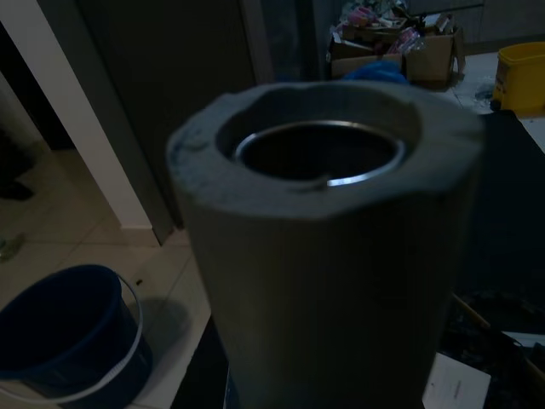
Q1. Depth check: which is nearer the camera, the spot at pixel (393, 365) or the spot at pixel (270, 28)? Format: JSON
A1. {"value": "spot at pixel (393, 365)"}

Q2. Estimate how far from the lens the spot at pixel (169, 256) is. Give it in millimeters. No need to be exact. Format: JSON
A2. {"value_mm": 1101}

Q3. Need to know the nearer one: the spot at pixel (90, 87) or the spot at pixel (434, 123). Format: JSON
A3. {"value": "spot at pixel (434, 123)"}

Q4. Work out how far the spot at pixel (164, 367) is from the camera's viewpoint. Give it in millimeters. No need to be exact. Format: JSON
A4. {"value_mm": 836}

